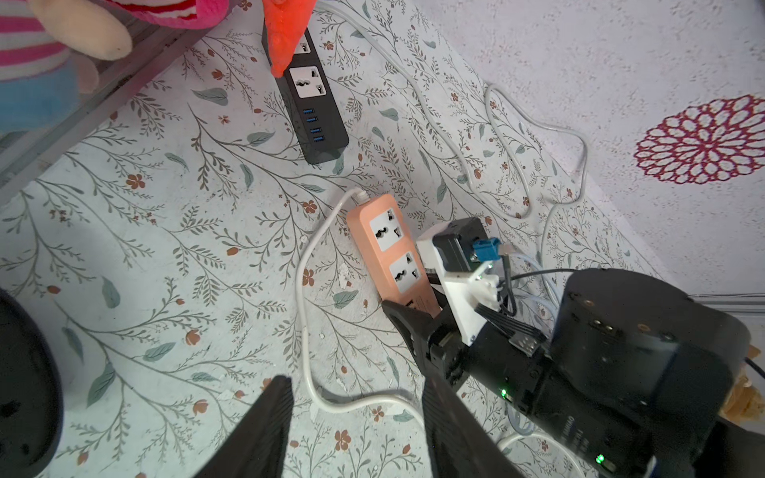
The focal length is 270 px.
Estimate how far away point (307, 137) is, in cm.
29.2
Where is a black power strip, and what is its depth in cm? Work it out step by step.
Location: (304, 85)
Endpoints: (286, 107), (330, 90)
Span in pixels = √((330 − 286)² + (107 − 90)²) = 47 px
Real span ≈ 5.3 cm
Depth = focal length × real span / span in pixels = 270 × 5.3 / 47 = 30.4 cm
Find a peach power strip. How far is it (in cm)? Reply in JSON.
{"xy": [381, 233], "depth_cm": 28.0}
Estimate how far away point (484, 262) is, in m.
0.210
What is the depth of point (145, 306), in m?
0.232
